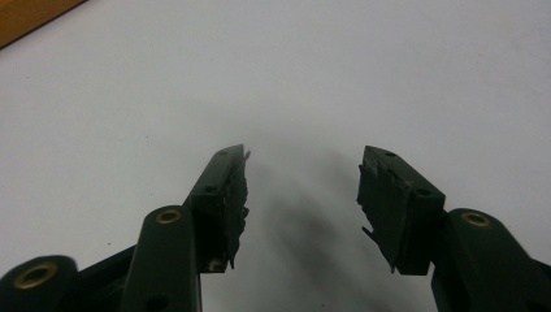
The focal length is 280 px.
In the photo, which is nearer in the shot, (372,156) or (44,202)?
(372,156)

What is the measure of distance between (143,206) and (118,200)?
13 millimetres

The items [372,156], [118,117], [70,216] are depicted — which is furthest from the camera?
[118,117]

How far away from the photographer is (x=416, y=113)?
0.16 metres

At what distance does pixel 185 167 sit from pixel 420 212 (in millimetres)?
108

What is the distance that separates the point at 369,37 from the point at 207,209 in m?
0.17

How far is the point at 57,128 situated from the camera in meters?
0.15

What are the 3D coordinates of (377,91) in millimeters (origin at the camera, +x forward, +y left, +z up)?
(165, -60, 38)

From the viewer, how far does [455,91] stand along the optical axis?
0.17 m

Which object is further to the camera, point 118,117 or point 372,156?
point 118,117

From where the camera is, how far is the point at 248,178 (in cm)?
13.7

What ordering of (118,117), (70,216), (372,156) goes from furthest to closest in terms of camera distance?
1. (118,117)
2. (70,216)
3. (372,156)

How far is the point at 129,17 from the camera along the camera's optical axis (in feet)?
0.65

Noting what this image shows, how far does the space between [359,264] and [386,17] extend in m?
0.17

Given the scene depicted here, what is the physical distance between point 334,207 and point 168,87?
11.6 cm

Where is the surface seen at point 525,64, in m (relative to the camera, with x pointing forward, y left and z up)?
(0.178, -0.159, 0.059)

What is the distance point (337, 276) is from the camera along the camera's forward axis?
11.6 cm

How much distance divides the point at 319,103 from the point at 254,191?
0.210 ft

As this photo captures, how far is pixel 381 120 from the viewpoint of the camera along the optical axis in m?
0.15

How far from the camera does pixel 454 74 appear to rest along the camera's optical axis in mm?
173

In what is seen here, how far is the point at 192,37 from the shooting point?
0.614ft

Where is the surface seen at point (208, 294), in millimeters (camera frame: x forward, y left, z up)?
(112, 26, -55)

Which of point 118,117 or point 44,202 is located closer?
point 44,202
